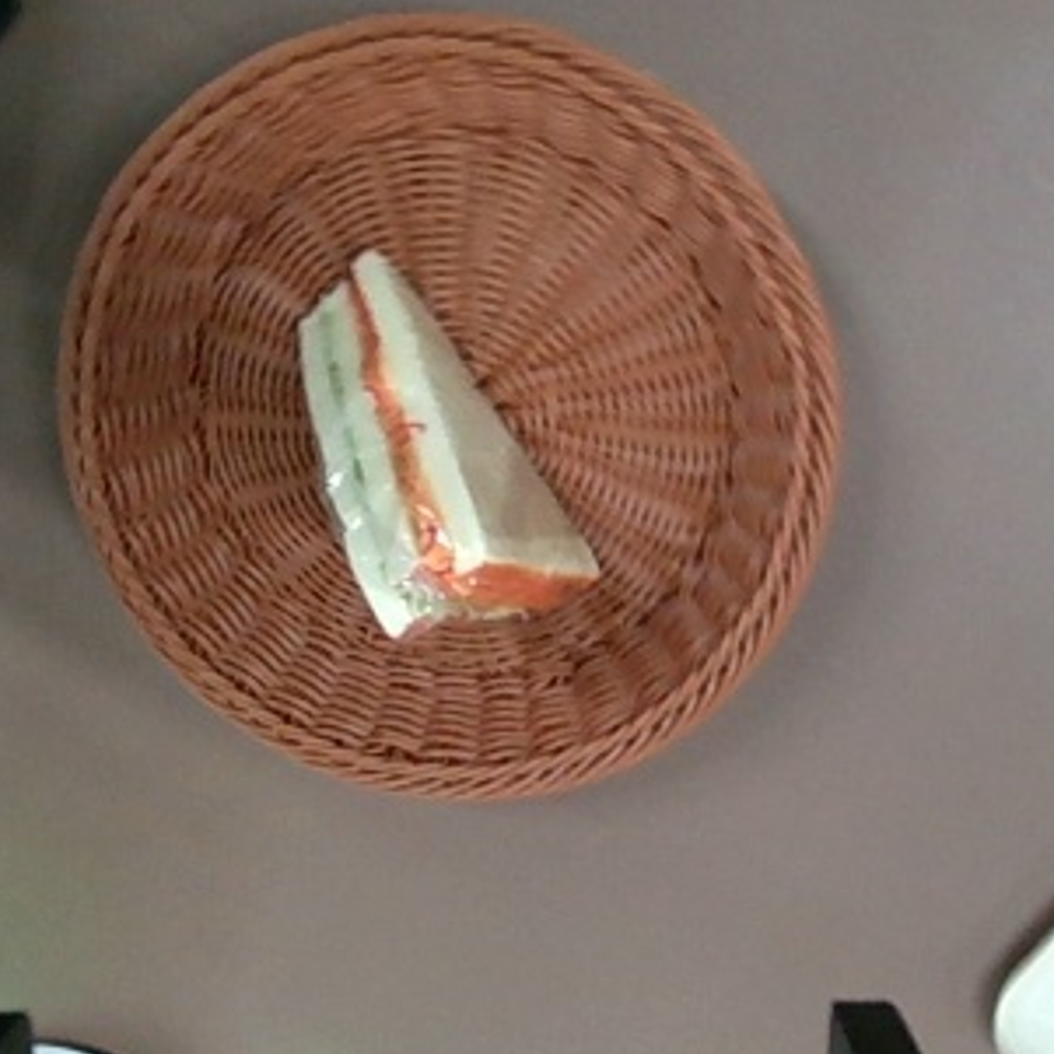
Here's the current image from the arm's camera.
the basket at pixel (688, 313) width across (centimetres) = 29.4
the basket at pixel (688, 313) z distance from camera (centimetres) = 52.3
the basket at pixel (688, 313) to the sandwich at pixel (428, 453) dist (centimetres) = 12.5
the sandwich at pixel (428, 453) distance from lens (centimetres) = 46.3
